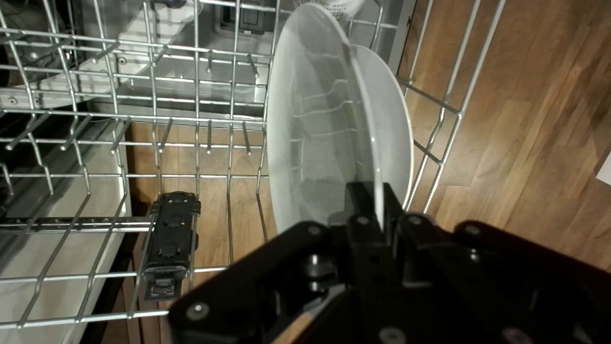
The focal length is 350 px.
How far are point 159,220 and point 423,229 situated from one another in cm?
37.1

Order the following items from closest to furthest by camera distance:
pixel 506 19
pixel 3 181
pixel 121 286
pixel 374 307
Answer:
1. pixel 374 307
2. pixel 3 181
3. pixel 121 286
4. pixel 506 19

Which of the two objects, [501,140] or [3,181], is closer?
[3,181]

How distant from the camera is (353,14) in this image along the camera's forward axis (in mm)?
345

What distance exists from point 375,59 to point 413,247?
0.747 feet

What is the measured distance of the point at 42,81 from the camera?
1.315ft

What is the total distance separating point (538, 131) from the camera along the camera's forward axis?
133.2 centimetres

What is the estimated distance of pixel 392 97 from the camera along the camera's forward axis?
29.2cm

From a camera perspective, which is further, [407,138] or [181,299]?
[407,138]

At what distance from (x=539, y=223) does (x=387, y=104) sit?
63.32 inches

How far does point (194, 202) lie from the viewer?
451 mm

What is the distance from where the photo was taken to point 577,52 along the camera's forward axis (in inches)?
47.60

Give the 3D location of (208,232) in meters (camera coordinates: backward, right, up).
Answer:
(-1.266, -0.359, -0.216)

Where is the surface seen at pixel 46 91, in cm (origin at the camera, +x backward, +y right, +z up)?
(-39.0, -29.1, 9.1)

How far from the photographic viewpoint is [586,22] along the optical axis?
116.3cm

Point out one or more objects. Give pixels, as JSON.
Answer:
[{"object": "plate dryer", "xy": [197, 118]}, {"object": "white plate", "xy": [318, 123]}]

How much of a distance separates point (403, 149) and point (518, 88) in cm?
118.3

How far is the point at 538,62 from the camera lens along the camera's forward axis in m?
1.20
